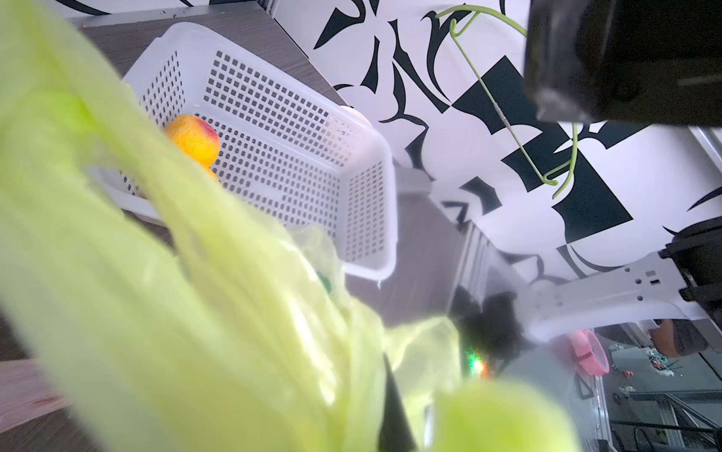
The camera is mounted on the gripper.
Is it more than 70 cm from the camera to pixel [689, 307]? no
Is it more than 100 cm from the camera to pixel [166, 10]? no
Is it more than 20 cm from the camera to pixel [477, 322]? yes
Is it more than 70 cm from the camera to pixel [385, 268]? no
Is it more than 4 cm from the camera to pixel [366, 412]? yes
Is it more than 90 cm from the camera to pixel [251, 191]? no
